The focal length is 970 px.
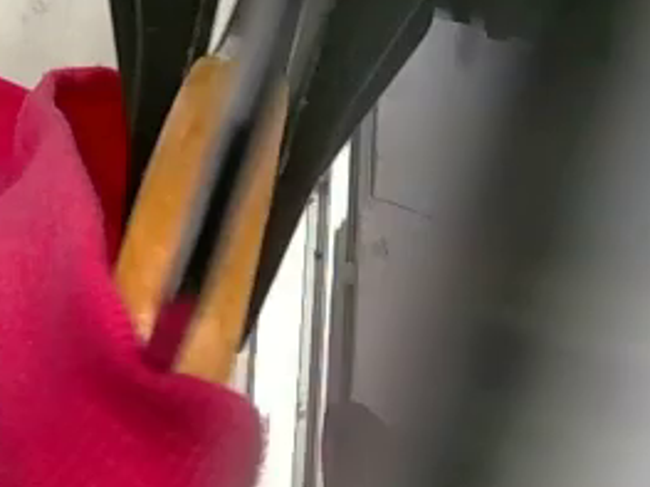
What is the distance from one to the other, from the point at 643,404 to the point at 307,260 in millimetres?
169

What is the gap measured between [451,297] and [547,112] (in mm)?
107

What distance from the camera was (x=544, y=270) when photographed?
449 mm

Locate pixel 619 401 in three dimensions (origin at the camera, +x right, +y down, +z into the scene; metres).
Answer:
(0.131, 0.071, 0.446)

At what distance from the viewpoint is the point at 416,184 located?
17.06 inches

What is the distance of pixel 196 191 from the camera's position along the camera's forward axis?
99 millimetres

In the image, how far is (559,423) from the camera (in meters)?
0.432

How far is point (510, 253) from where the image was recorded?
44.4 cm

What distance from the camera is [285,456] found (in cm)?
38.5

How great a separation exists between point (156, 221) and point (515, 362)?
1.161ft

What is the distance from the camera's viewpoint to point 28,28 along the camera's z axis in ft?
1.276

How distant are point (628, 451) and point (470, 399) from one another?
81 mm

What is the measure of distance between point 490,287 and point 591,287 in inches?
2.07

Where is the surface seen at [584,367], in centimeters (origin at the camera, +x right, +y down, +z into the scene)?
(11.5, 5.6, 44.4)

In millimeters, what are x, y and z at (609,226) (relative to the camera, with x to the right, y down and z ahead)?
(131, -7, 468)

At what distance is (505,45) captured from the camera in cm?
46.9

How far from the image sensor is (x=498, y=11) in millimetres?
468
